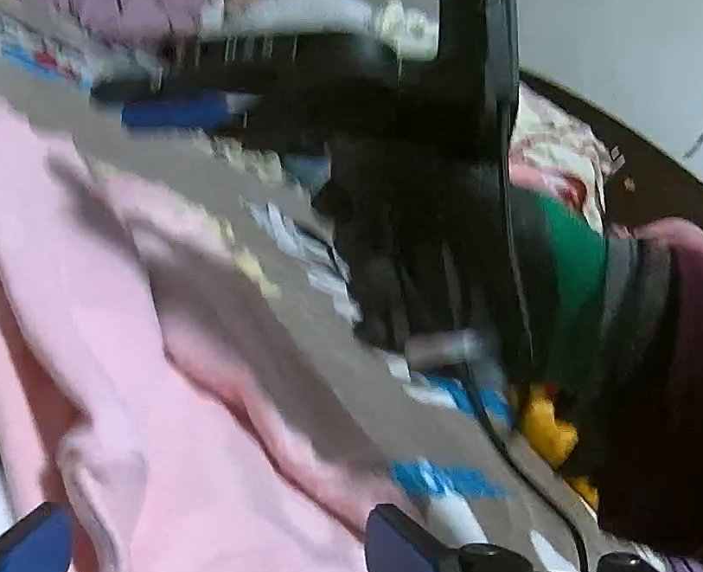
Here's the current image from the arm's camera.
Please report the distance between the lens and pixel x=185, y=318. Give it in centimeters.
31.0 cm
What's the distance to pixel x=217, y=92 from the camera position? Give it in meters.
0.258 m
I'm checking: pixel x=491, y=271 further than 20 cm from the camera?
Yes
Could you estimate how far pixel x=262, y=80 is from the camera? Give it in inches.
9.7 in
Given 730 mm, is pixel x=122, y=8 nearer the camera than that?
No
